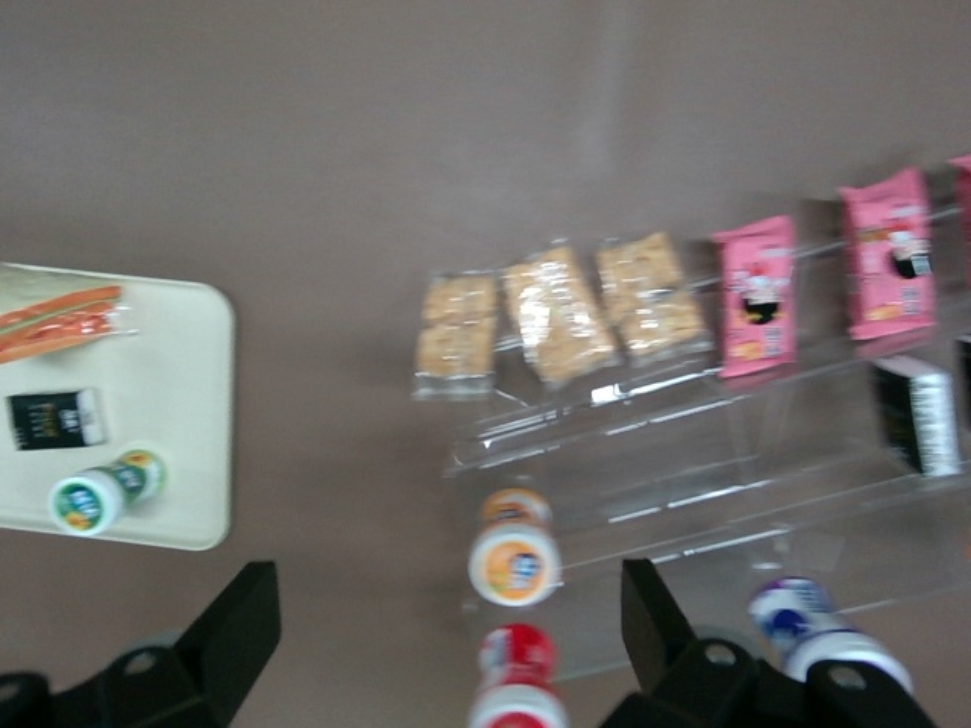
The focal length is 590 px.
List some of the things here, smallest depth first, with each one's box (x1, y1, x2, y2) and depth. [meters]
- red bottle: [469, 623, 569, 728]; 0.382 m
- small black box: [874, 355, 960, 476]; 0.389 m
- pink snack packet: [841, 168, 935, 340]; 0.440 m
- pink snack packet: [713, 217, 797, 378]; 0.450 m
- clear cracker packet: [596, 232, 712, 364]; 0.484 m
- orange plastic-wrapped food: [0, 264, 121, 364]; 0.488 m
- clear cracker packet: [502, 246, 619, 387]; 0.493 m
- clear cracker packet: [414, 271, 498, 399]; 0.493 m
- small black box: [8, 388, 106, 450]; 0.544 m
- clear acrylic display rack: [445, 211, 971, 679]; 0.548 m
- white tray: [0, 271, 234, 551]; 0.562 m

